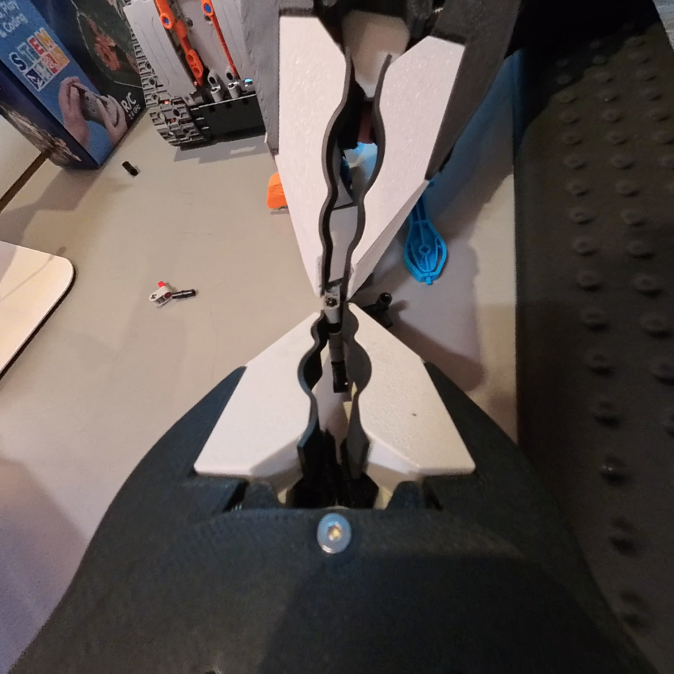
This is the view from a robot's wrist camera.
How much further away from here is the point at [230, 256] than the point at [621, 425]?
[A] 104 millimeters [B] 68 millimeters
[A]
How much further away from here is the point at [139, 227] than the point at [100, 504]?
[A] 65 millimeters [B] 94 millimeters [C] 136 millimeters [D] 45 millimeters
[B]
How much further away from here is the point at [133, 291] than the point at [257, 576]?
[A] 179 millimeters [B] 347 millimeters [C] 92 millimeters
[A]
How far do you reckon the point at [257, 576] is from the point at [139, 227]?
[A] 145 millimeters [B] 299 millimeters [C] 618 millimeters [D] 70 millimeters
[B]
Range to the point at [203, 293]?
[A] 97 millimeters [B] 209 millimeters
[B]
